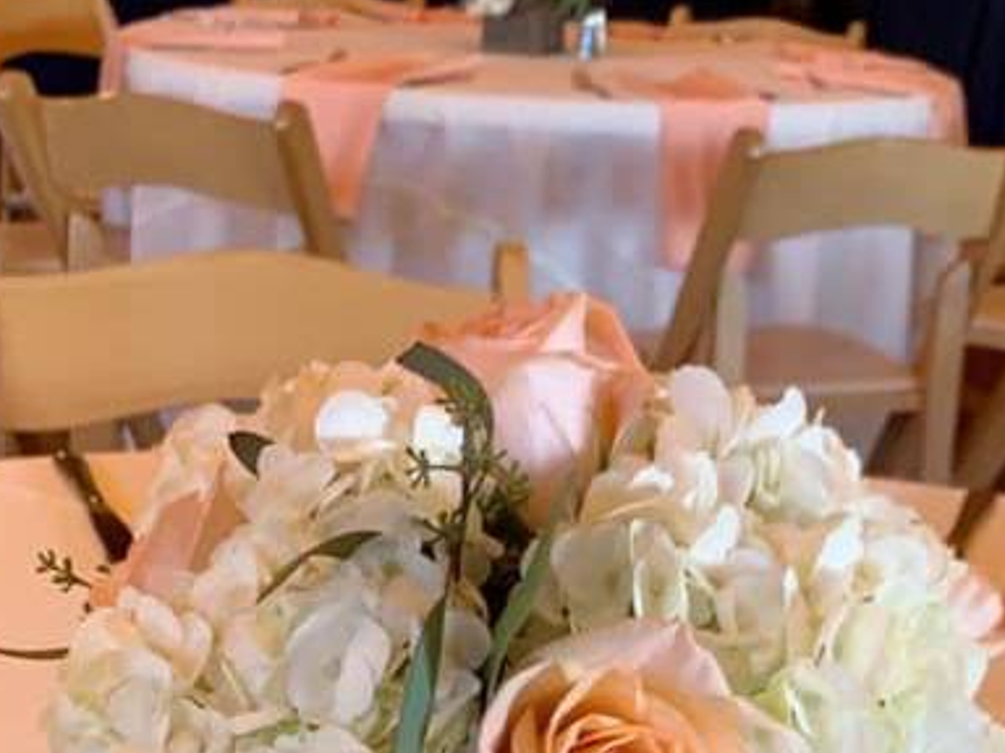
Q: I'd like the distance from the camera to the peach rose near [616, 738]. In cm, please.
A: About 92.2 centimetres
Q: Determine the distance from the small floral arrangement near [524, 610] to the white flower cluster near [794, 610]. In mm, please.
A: About 80 millimetres
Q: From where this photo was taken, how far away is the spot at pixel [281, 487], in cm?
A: About 97.2 centimetres
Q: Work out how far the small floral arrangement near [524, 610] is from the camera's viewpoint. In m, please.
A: About 0.923 metres
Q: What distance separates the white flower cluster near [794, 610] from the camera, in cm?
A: About 94.7 centimetres
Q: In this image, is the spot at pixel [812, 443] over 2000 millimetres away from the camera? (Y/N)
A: N
